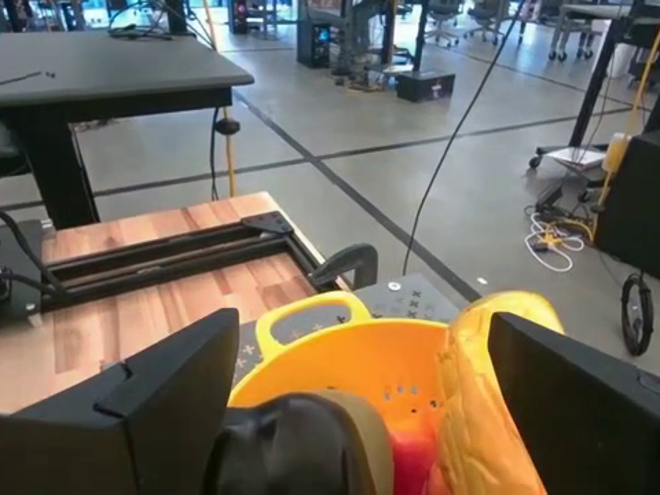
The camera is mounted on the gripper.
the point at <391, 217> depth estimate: 2.45 m
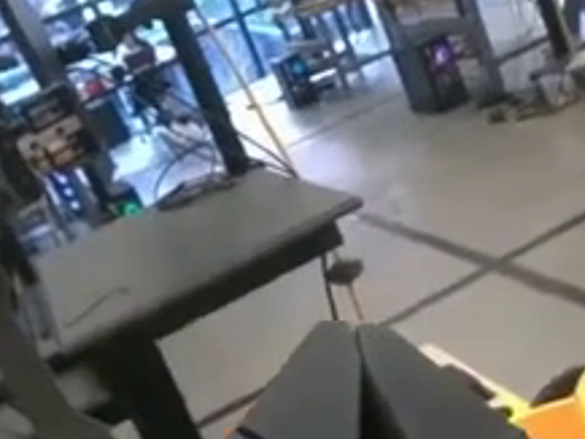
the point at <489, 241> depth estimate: 3.56 m
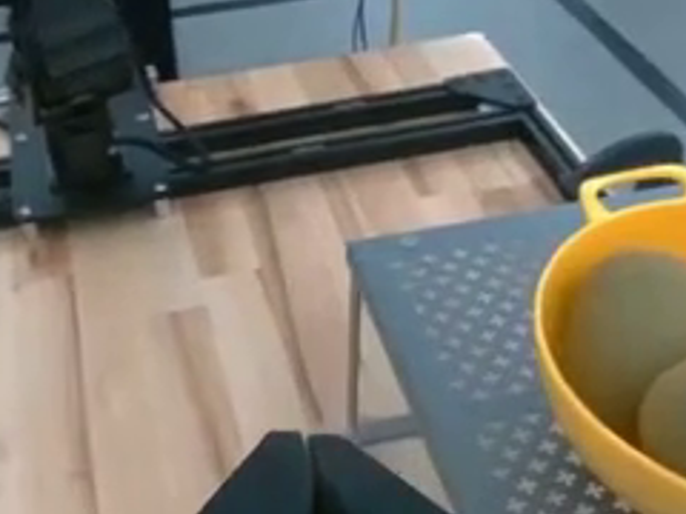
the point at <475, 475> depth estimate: 0.37 m
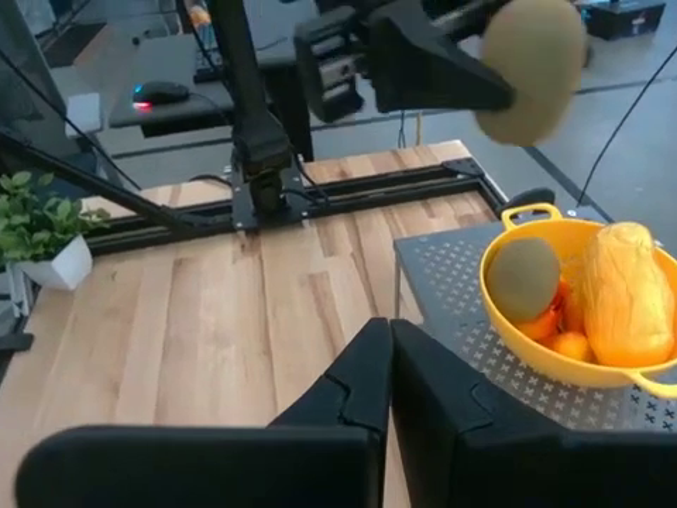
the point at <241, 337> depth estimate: 0.60 m
